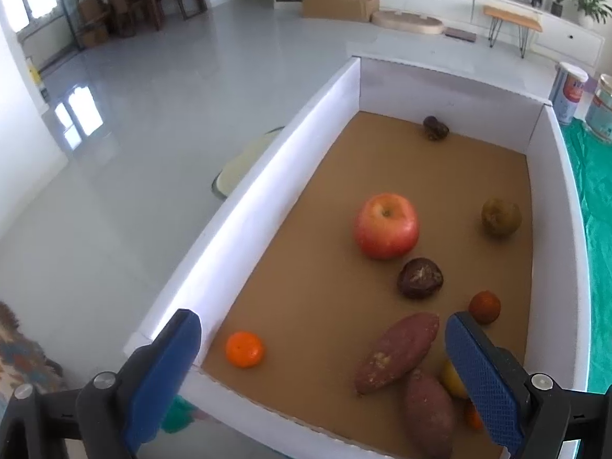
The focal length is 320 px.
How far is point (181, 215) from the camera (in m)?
1.164
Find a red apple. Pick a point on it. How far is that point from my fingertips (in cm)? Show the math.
Where the fingertips would meet: pixel (319, 307), depth ≈ 13.1 cm
Red apple: pixel (387, 230), depth ≈ 29.1 cm
Forward = object depth − fingertip depth = 29.1 − 13.1 = 16.0 cm
Right of the fingertips ≈ 6.1 cm
Down from the fingertips ≈ -2.9 cm
Distance = √(forward² + right² + down²) = √(16.0² + 6.1² + (-2.9)²) = 17.4 cm
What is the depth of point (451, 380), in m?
0.219
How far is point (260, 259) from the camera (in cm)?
33.3
